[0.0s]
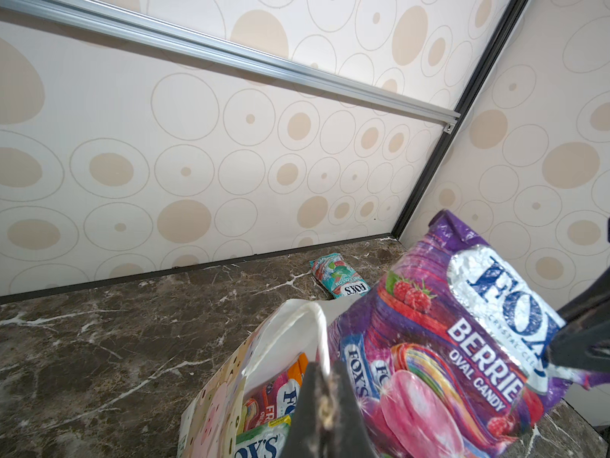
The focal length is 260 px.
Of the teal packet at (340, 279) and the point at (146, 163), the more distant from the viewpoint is the teal packet at (340, 279).
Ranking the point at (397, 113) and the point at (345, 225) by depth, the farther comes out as the point at (345, 225).
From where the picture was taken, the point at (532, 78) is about 62.6 cm away.
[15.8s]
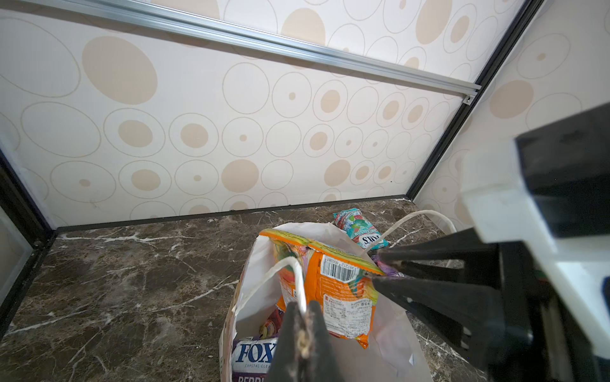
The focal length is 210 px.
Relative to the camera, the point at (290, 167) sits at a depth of 65.9 cm.
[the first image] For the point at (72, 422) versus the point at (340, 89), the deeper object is the point at (340, 89).
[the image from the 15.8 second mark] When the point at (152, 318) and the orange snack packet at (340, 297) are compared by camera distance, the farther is the point at (152, 318).
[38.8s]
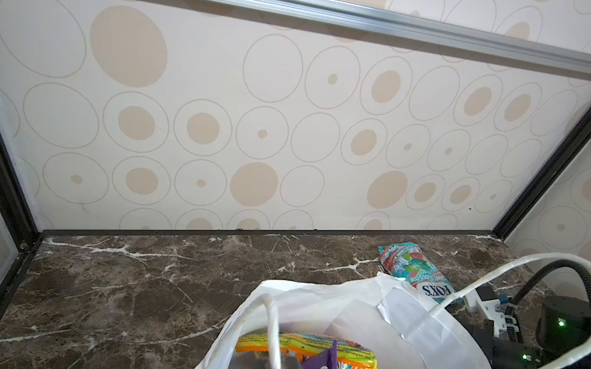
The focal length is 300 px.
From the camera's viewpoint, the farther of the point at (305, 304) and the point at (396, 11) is the point at (396, 11).
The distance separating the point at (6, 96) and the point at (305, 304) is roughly 52.6 cm.
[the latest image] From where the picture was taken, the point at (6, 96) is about 42.3 cm away.
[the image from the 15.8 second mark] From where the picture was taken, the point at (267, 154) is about 60.2 cm away.
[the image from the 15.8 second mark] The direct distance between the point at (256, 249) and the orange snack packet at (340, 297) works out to 10.1 cm.
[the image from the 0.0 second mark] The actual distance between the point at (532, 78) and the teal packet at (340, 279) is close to 70.8 cm.
